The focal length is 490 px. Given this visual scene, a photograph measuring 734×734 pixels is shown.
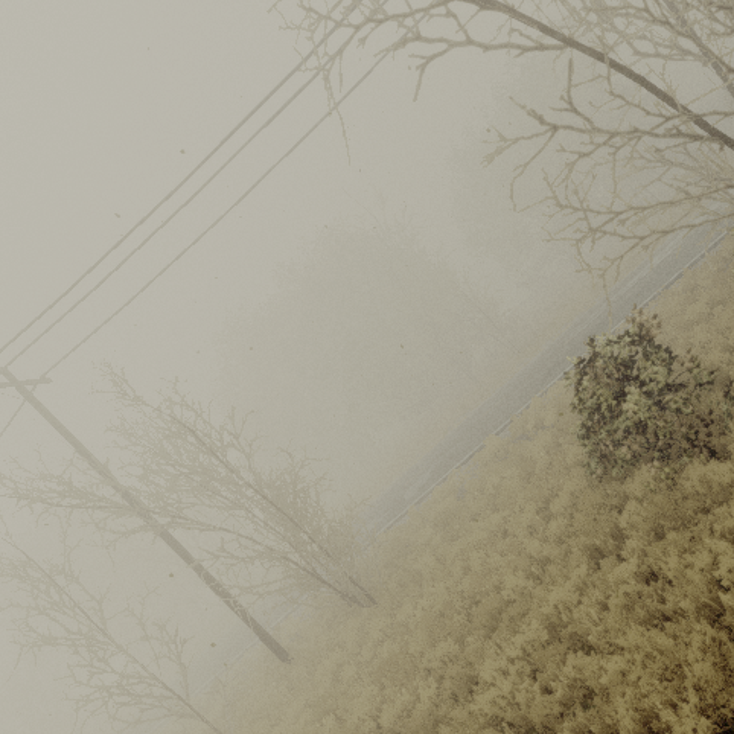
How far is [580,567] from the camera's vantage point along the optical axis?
23.3 ft

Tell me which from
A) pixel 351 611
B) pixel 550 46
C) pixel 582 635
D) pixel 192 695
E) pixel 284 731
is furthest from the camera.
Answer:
pixel 192 695

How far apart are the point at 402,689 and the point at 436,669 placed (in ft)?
2.42

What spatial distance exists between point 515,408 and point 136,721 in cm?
1549

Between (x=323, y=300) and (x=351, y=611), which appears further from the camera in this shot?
(x=323, y=300)

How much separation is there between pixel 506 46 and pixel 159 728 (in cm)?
2834

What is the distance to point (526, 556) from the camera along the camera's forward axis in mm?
8828

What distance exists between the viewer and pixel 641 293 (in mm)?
18107

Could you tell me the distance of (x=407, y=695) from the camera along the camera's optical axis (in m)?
8.32

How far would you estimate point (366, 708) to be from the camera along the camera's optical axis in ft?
28.7

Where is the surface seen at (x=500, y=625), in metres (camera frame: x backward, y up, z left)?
(-7.29, -4.08, -2.10)

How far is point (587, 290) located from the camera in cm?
2783

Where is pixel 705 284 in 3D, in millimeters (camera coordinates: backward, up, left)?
(-13243, 2330, -9641)

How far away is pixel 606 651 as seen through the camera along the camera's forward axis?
5519 millimetres

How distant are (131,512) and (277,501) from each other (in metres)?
3.75

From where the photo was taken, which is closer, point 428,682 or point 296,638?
point 428,682

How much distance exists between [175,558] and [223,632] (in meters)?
5.77

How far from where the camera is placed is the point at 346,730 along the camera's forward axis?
27.4 feet

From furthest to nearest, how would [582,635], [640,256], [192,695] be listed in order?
[640,256], [192,695], [582,635]

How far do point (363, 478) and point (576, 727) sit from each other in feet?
108

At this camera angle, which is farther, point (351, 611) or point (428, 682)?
point (351, 611)
